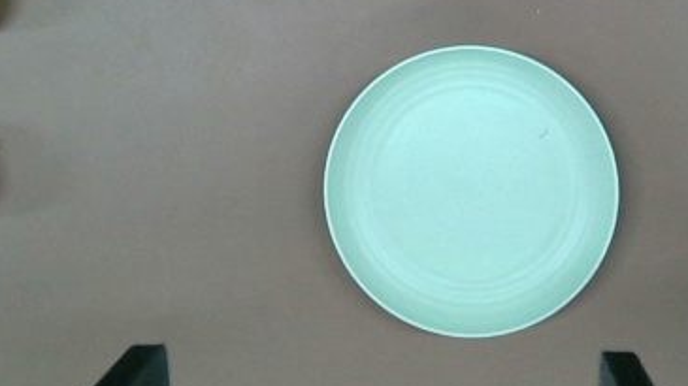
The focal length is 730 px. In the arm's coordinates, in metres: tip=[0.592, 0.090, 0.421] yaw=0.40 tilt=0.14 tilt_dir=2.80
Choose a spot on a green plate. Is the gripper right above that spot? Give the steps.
Green plate: pixel (474, 170)
Going straight down, the gripper lands at: (475, 163)
Gap right in the image ~ -0.001 m
Gap up in the image ~ -0.005 m
Image right, in the arm's axes = (cos(yaw), sin(yaw)) = (cos(0.40), sin(0.40)) = (0.921, 0.389)
Image up, in the arm's axes = (-sin(yaw), cos(yaw)) = (-0.389, 0.921)
Move = gap right * image right + gap up * image up = -0.001 * (0.921, 0.389) + (-0.005) * (-0.389, 0.921) = (0.001, -0.005) m
New position = tip + move = (0.592, 0.090) + (0.001, -0.005) = (0.593, 0.085) m
Distance to move = sqrt(0.001**2 + (-0.005)**2) = 0.005 m
Lined up (within 0.02 m)? 0.005 < 0.02, so yes
